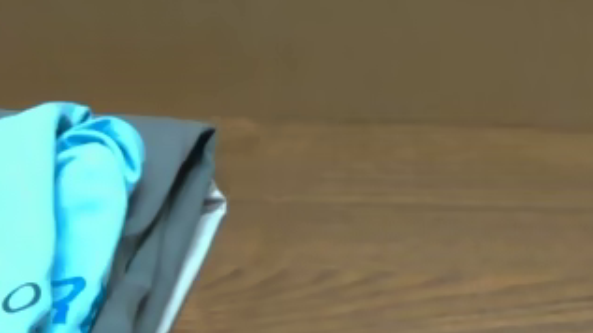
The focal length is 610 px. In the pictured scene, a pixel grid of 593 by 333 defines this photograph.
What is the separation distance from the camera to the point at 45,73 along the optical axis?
60.1cm

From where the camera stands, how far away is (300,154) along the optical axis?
1.801ft

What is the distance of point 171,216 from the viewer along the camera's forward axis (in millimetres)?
376

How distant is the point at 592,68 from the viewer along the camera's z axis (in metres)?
0.58

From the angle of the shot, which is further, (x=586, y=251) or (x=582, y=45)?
(x=582, y=45)

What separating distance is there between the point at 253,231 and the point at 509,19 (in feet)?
1.03

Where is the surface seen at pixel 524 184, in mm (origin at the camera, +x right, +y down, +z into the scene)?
(193, 15, 506)

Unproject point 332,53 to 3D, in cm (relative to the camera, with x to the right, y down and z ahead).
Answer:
(3.4, -10.6, 58.1)

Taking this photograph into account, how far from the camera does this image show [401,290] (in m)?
0.38

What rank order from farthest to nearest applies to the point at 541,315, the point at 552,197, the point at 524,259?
the point at 552,197
the point at 524,259
the point at 541,315

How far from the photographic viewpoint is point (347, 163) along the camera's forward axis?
532mm

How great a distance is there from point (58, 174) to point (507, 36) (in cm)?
42.7

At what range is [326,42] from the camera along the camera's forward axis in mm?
576

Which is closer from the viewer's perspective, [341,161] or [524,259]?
[524,259]

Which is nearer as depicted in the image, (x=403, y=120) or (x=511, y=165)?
(x=511, y=165)

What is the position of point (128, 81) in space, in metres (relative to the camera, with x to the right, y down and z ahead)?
(-0.163, -0.082, 0.603)

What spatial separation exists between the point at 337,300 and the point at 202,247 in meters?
0.10

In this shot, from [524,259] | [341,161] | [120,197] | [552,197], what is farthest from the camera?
[341,161]

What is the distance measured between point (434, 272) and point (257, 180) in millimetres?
175

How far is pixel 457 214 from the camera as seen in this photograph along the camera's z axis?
0.46 m

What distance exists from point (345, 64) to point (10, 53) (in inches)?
12.50

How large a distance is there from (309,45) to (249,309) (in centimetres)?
29.6

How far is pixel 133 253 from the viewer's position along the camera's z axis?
32.6cm
